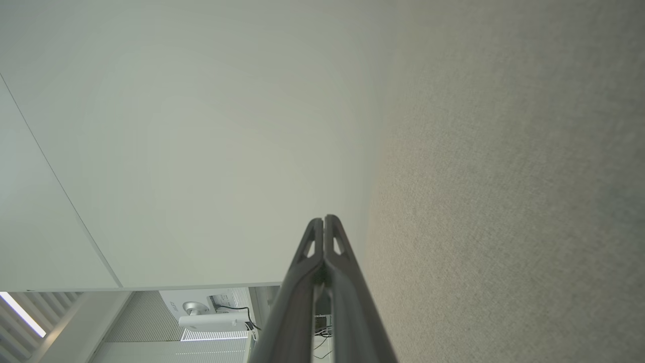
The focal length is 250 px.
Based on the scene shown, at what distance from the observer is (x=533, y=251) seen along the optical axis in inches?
5.28

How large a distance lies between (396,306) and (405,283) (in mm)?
56

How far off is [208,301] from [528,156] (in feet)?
4.607

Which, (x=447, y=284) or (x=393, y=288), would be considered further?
(x=393, y=288)

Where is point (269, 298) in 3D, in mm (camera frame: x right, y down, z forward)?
(-252, 461, 1181)

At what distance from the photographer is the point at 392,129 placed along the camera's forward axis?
0.344 m

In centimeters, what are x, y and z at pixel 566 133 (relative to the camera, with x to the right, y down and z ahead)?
(11.7, -3.3, 11.5)

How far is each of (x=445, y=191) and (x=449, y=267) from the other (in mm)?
65

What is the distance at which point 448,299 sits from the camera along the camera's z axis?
8.32 inches

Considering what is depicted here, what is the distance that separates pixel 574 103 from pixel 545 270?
0.084 metres

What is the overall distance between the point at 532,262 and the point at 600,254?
3.4 centimetres

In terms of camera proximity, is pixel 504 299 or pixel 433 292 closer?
pixel 504 299

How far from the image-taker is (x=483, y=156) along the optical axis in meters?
0.168

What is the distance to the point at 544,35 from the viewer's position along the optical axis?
0.400 feet

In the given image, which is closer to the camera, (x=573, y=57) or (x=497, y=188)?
(x=573, y=57)

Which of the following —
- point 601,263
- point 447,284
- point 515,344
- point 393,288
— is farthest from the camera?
point 393,288

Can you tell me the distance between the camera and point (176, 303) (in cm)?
122.1

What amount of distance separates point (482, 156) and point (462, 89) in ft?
0.190

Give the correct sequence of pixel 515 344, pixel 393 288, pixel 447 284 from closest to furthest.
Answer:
pixel 515 344 → pixel 447 284 → pixel 393 288

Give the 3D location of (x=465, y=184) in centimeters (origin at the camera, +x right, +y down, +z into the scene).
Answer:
(10.7, -1.3, 18.5)

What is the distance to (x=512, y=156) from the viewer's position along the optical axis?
5.70 inches

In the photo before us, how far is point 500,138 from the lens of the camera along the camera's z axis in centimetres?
15.3

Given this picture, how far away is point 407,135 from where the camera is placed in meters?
0.289
